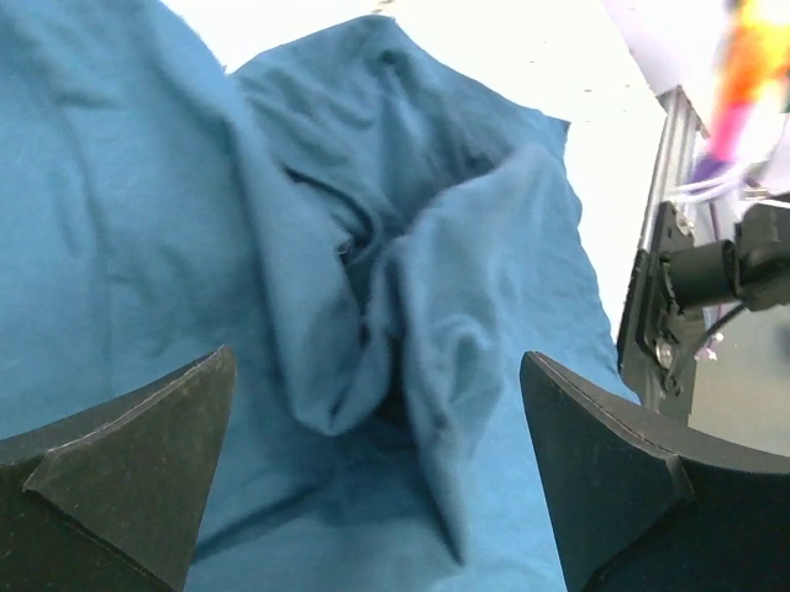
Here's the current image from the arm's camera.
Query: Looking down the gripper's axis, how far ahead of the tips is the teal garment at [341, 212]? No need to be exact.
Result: Along where the gripper points, the separation between its tips and the teal garment at [341, 212] is 4 in.
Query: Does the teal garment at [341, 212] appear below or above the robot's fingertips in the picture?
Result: In the picture, the teal garment at [341, 212] is above the robot's fingertips.
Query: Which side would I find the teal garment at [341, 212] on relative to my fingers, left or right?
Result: From the hand's current position, the teal garment at [341, 212] is to the left.
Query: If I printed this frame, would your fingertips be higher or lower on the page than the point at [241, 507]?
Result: The fingertips are higher in the frame.
